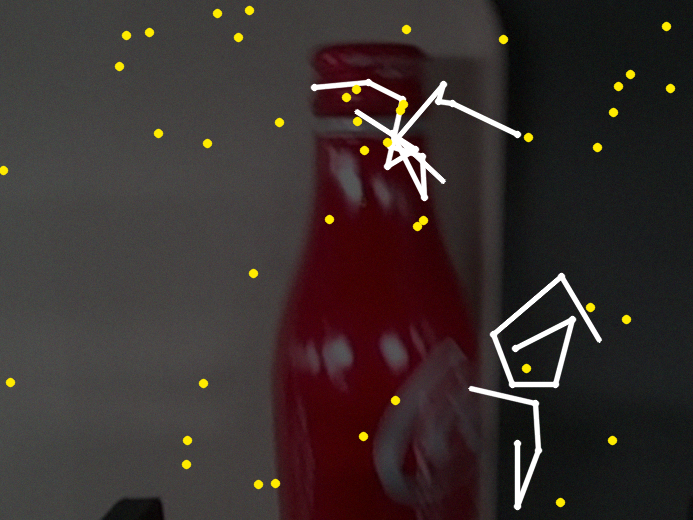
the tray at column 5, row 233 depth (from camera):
28.2cm
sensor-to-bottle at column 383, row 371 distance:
21.4cm
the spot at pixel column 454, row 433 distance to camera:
22.2cm
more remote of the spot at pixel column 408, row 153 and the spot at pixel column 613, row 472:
the spot at pixel column 613, row 472
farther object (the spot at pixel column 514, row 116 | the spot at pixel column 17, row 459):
the spot at pixel column 17, row 459
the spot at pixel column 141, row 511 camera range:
14.1cm
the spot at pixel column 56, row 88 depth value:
27.1cm
